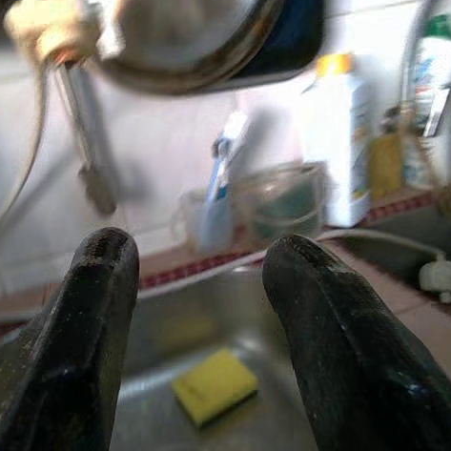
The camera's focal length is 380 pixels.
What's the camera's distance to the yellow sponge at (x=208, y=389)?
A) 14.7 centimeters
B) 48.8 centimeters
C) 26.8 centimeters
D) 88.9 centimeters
B
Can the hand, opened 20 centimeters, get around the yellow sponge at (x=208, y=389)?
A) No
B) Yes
B
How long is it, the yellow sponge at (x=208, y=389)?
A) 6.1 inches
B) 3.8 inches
B
